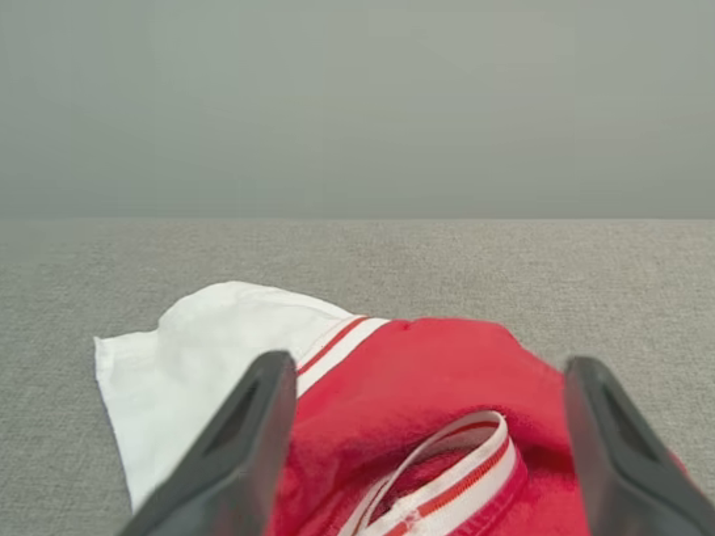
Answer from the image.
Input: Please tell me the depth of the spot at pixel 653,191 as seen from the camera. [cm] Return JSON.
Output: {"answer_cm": 63.8}
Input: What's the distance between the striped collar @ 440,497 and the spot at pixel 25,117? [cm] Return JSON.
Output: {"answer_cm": 67.2}
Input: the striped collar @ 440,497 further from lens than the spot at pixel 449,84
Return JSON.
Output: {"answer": false}
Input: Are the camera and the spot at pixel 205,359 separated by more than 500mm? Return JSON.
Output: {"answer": false}
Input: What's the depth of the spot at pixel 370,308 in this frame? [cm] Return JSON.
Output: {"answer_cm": 36.1}
